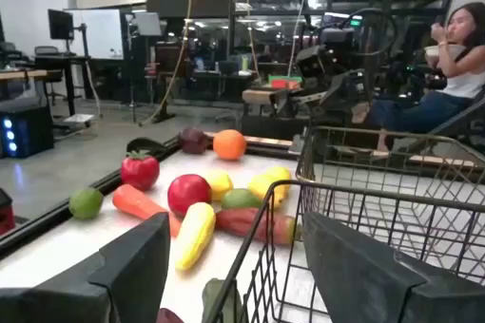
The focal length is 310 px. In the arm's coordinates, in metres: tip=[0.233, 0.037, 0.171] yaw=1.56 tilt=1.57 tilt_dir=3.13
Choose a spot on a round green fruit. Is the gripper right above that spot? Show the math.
Round green fruit: at (87, 198)
Going straight down, the gripper lands: below the picture
Error right in the picture: about -0.186 m
Error up in the picture: about 0.326 m
Picture right, in the arm's axes = (cos(yaw), sin(yaw)) = (cos(1.56), sin(1.56)) = (0.011, 1.000)
Picture up, in the arm's axes = (-sin(yaw), cos(yaw)) = (-1.000, 0.011)
Move = error right * picture right + error up * picture up = -0.186 * (0.011, 1.000) + 0.326 * (-1.000, 0.011) = (-0.328, -0.182) m
Goal = tip + move = (0.233, 0.037) + (-0.328, -0.182) = (-0.095, -0.145) m
Length of the move = sqrt((-0.328)^2 + (-0.182)^2) = 0.375 m
Lined up (within 0.02 m)? 0.375 >= 0.02, so no
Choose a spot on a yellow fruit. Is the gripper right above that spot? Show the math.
Yellow fruit: at (196, 233)
Going straight down, the gripper lands: below the picture
Error right in the picture: about -0.019 m
Error up in the picture: about 0.242 m
Picture right, in the arm's axes = (cos(yaw), sin(yaw)) = (cos(1.56), sin(1.56)) = (0.011, 1.000)
Picture up, in the arm's axes = (-sin(yaw), cos(yaw)) = (-1.000, 0.011)
Move = error right * picture right + error up * picture up = -0.019 * (0.011, 1.000) + 0.242 * (-1.000, 0.011) = (-0.242, -0.016) m
Goal = tip + move = (0.233, 0.037) + (-0.242, -0.016) = (-0.009, 0.021) m
Length of the move = sqrt((-0.242)^2 + (-0.016)^2) = 0.243 m
Lined up (within 0.02 m)? 0.243 >= 0.02, so no
